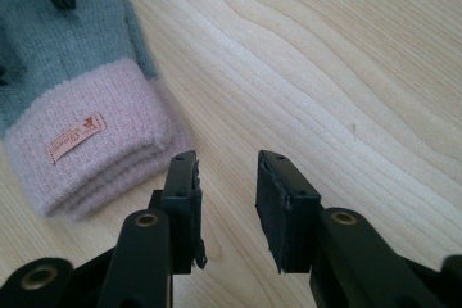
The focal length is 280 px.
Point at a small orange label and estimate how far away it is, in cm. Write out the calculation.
Pixel: (89, 126)
Opposite edges: (49, 154), (101, 118)
Apparent size = sqrt((101 - 49)^2 + (154 - 118)^2) = 63 px
True size ≈ 3.0 cm
Depth = focal length * true size / apparent size = 280 * 3.0 / 63 = 13.3 cm
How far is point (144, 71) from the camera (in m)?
0.169
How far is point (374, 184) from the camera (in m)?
0.149
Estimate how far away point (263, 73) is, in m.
0.166
